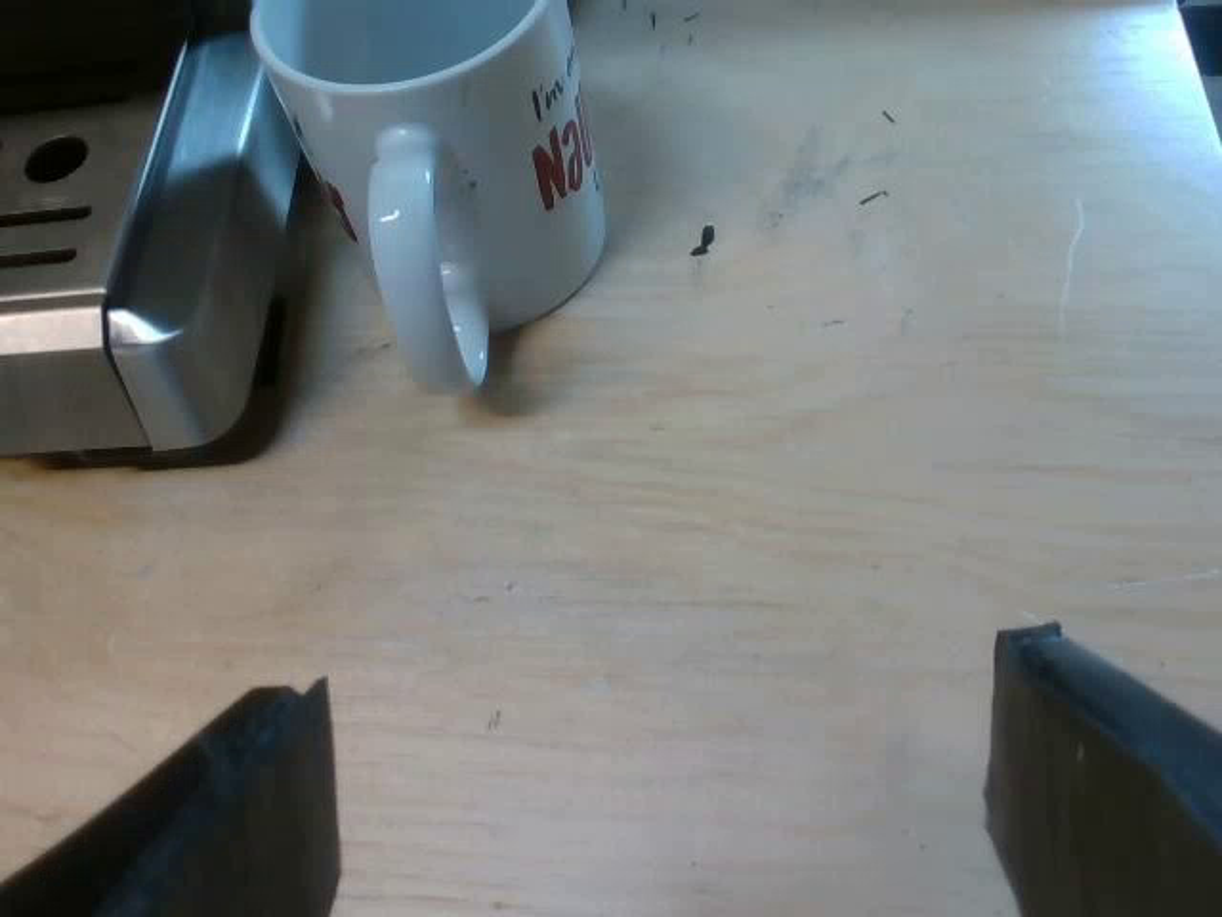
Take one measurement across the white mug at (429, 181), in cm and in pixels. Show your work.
True size ≈ 7.5 cm
Opposite edges: (334, 201), (594, 149)
Size in the image = √((594 − 334)² + (201 − 149)²) = 265 px
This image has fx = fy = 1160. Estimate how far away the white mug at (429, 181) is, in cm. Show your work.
Depth = focal length × true size / size in the image = 1160 × 7.5 / 265 = 32.8 cm
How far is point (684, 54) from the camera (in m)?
0.42
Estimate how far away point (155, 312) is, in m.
0.31
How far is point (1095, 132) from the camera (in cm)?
37.3
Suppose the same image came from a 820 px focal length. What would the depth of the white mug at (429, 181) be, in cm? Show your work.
Depth = focal length × true size / size in the image = 820 × 7.5 / 265 = 23.2 cm
